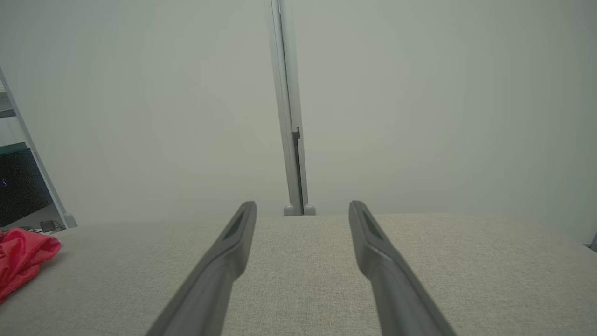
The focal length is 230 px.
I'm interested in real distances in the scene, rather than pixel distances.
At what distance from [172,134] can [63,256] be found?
1.526 ft

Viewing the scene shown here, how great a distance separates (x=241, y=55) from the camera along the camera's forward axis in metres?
0.637

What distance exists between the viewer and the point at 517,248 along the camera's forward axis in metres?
0.307

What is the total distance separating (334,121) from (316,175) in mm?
173

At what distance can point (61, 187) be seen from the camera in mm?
886

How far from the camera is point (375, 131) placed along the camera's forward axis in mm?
663

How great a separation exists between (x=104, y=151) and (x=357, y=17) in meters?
0.916

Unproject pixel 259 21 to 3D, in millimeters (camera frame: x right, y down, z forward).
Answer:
(-105, -438, 601)

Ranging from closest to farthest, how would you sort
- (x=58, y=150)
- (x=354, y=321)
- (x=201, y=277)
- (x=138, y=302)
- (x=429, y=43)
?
1. (x=201, y=277)
2. (x=354, y=321)
3. (x=138, y=302)
4. (x=429, y=43)
5. (x=58, y=150)

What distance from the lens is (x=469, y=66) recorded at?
1.873 ft

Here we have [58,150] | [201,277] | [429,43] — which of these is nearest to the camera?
[201,277]

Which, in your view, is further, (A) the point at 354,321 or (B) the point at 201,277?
(A) the point at 354,321

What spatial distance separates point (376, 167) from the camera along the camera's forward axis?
27.56 inches

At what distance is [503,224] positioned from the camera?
0.374m

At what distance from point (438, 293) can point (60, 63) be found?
3.747 ft

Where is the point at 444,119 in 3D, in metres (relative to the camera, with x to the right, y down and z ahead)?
(0.397, -0.186, 0.623)

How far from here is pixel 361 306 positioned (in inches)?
9.23

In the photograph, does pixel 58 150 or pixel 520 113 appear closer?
pixel 520 113

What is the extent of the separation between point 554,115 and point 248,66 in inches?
32.82

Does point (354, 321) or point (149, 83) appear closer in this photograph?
point (354, 321)

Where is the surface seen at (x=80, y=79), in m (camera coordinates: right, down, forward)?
(-0.704, -0.347, 0.711)

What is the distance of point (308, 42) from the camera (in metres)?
0.604

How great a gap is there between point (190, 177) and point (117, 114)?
0.304 m
